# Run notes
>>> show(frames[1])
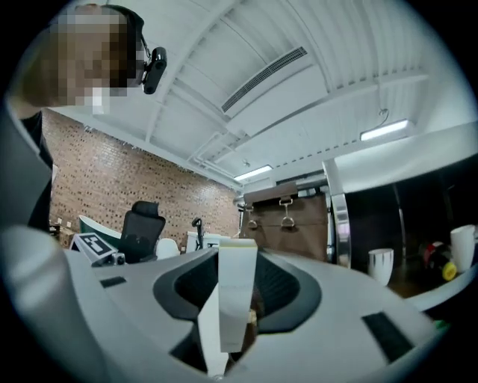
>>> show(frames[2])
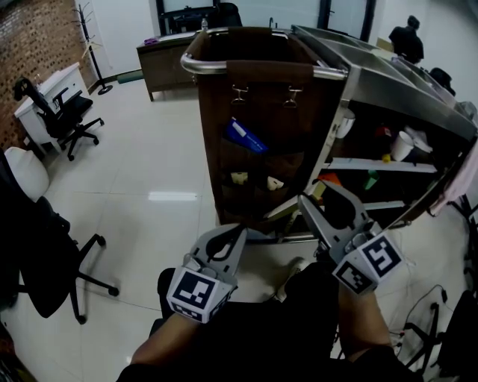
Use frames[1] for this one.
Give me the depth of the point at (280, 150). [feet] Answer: Roughly 8.7 feet from the viewpoint.
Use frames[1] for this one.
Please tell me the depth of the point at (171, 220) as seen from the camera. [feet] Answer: Roughly 8.0 feet.
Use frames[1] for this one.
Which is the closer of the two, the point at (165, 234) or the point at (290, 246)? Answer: It's the point at (290, 246).
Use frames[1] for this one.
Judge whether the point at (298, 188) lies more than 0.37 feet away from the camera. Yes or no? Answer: Yes.
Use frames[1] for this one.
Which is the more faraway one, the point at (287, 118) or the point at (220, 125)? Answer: That's the point at (220, 125).
